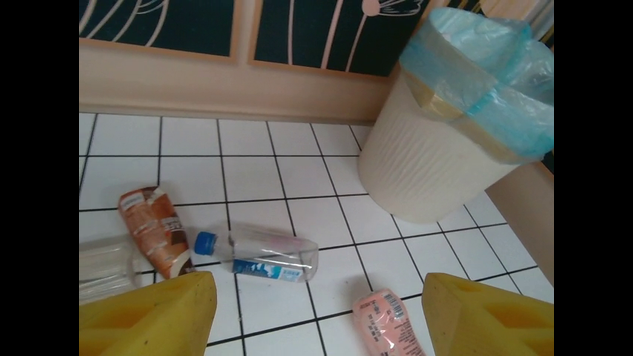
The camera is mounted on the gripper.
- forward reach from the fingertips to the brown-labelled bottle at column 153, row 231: 22.0 cm
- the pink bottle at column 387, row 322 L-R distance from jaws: right: 8.7 cm
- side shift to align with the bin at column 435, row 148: right: 17.6 cm
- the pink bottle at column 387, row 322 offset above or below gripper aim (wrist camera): down: 24.8 cm
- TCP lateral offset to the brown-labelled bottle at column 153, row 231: left: 19.9 cm
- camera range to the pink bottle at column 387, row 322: 36.2 cm
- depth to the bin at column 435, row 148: 43.6 cm
